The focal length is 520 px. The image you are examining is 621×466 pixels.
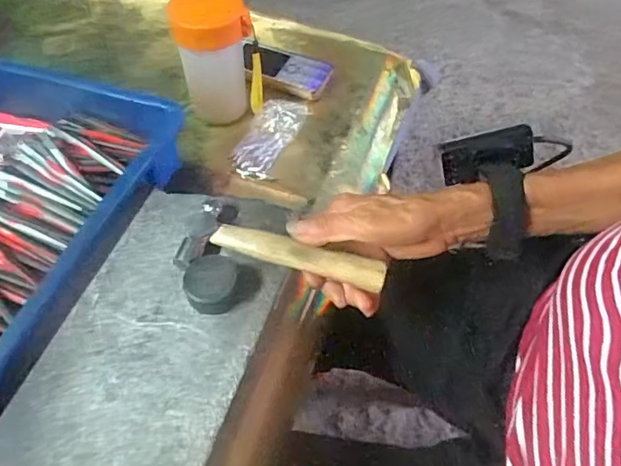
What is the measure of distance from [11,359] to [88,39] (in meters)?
0.45

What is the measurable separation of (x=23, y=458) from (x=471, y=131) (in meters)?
1.24

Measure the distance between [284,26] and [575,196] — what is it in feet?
1.42

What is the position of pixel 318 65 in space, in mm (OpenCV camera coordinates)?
(8, -198, 593)

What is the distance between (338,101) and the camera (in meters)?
0.58

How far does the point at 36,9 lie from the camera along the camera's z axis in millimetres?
665

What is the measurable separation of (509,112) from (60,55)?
111.1 cm

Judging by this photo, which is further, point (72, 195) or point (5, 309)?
point (72, 195)

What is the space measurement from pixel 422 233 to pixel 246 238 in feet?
0.42

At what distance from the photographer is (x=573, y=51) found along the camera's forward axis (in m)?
1.46

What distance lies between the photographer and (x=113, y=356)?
1.153 feet

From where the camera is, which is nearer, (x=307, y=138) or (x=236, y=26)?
(x=236, y=26)

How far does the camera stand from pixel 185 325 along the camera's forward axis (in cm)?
36.6

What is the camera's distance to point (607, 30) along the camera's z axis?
154.5 centimetres

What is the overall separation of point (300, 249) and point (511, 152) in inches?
6.96

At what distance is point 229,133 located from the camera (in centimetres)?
54.9

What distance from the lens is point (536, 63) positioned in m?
1.42

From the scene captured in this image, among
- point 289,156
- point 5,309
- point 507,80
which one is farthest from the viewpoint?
point 507,80

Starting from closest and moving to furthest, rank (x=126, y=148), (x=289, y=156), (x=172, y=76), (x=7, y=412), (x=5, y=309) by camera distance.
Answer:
(x=7, y=412)
(x=5, y=309)
(x=126, y=148)
(x=289, y=156)
(x=172, y=76)

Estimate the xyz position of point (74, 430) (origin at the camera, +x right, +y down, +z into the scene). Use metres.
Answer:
(-0.147, 0.121, 0.325)

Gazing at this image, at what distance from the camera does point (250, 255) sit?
15.43 inches

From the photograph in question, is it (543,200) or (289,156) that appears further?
(289,156)

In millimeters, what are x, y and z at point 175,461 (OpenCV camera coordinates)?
(-82, 134, 317)
